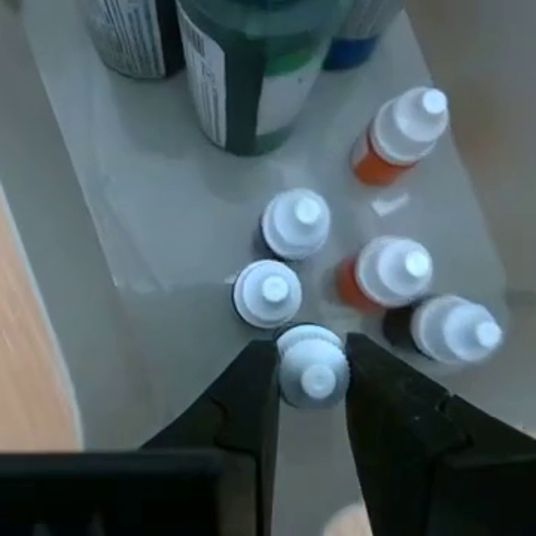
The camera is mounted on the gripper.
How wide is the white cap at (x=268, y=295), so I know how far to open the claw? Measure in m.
The white cap at (x=268, y=295): about 0.018 metres.
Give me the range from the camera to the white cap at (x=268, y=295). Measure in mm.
It's roughly 120 millimetres from the lens.
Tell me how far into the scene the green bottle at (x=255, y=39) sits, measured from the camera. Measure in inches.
That's 3.7 inches.
